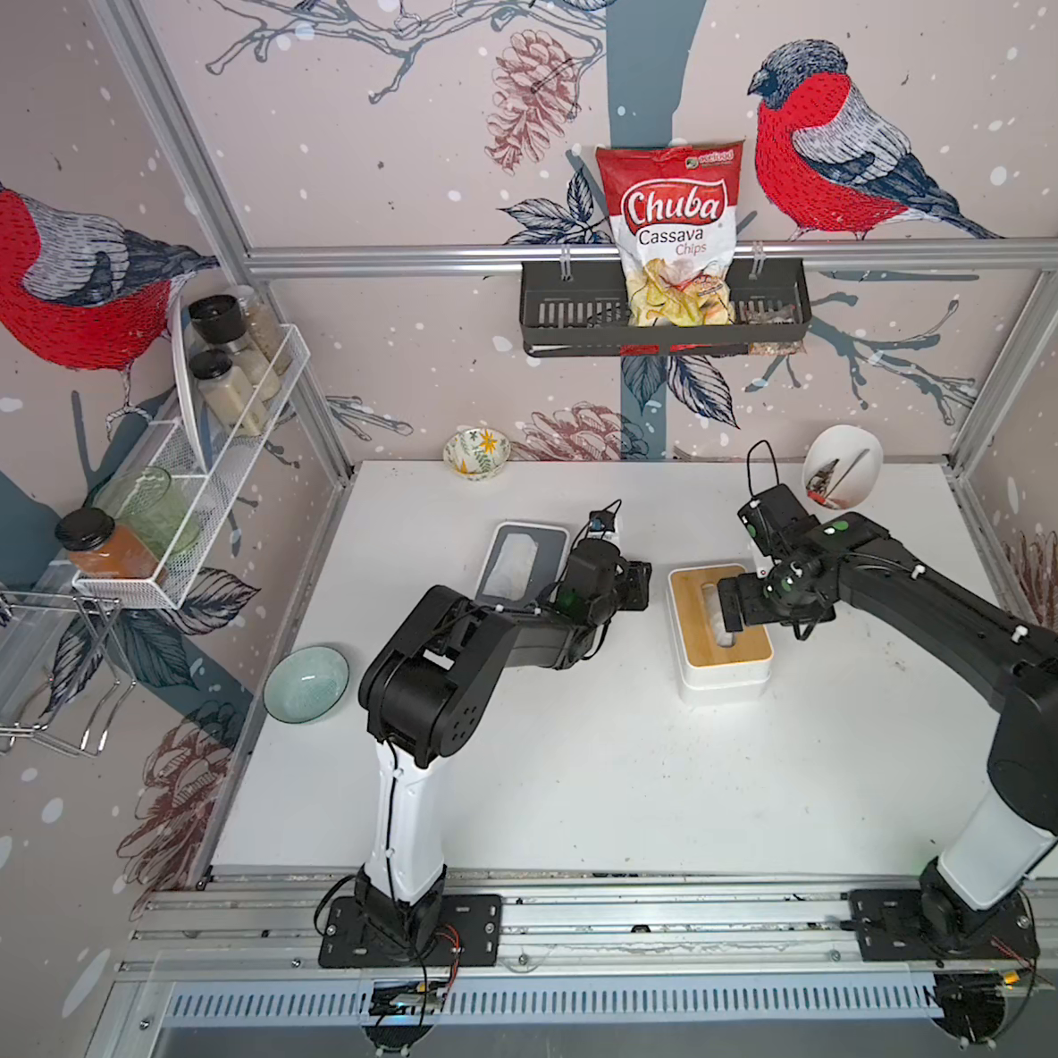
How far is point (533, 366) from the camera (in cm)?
113.0
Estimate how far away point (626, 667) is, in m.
0.96
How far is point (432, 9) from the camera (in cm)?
75.1
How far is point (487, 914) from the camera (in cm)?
74.8
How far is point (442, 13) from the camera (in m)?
0.76
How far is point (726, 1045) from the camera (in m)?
0.69
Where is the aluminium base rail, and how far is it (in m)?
(188, 927), 0.760 m
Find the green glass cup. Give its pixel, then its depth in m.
(144, 502), 0.713 m
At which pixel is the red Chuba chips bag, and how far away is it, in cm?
(675, 209), 81.2 cm
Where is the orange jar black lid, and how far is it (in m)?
(97, 545), 0.599 m
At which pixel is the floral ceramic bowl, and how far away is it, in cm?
(474, 453), 122.3 cm
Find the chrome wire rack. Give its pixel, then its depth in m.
(51, 665), 0.656 m
